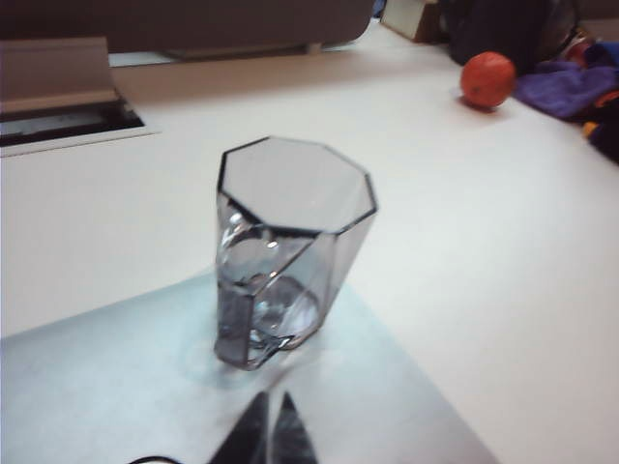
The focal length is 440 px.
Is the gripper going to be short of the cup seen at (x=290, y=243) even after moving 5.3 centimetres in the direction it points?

Yes

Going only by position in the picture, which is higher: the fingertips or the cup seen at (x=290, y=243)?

The cup seen at (x=290, y=243)

